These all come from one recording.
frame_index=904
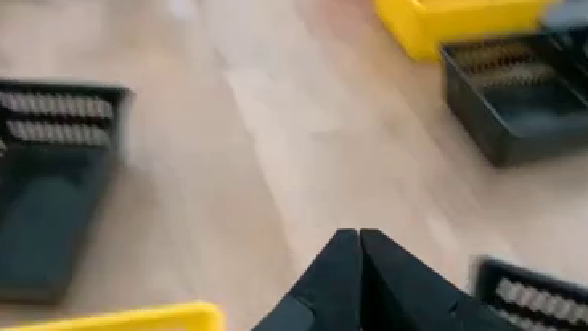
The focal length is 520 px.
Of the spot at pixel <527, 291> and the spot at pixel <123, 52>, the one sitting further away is the spot at pixel <123, 52>.
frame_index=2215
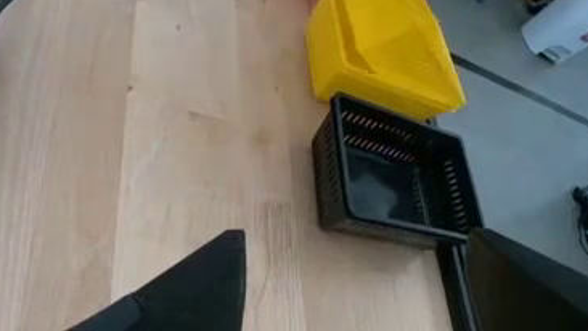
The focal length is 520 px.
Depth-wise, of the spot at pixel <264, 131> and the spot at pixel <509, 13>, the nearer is the spot at pixel <264, 131>.
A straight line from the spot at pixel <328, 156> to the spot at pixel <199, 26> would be 16.0cm long.
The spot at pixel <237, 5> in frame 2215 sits 48.9cm from the camera.
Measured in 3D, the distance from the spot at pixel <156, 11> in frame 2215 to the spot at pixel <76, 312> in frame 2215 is 25.0cm.
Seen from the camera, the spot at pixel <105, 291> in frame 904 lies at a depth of 30.9cm.
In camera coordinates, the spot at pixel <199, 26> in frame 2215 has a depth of 45.1cm.
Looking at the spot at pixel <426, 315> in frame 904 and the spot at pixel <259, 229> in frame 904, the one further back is the spot at pixel <259, 229> in frame 904.
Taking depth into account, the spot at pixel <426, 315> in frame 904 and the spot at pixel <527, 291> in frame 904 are 23.4cm apart.
